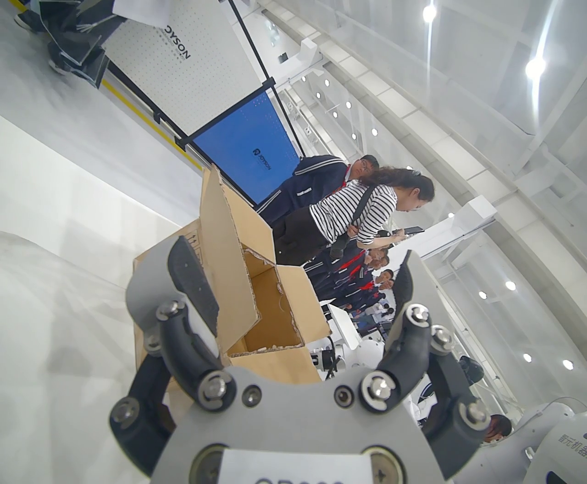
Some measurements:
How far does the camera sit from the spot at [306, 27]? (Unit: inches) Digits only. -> 224.0
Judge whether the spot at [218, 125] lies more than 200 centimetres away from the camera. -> yes
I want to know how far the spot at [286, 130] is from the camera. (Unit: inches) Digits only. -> 109.8
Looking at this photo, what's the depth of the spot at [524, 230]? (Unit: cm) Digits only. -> 324.3
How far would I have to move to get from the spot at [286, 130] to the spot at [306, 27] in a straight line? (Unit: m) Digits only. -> 5.349
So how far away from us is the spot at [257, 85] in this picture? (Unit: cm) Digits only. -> 218.3
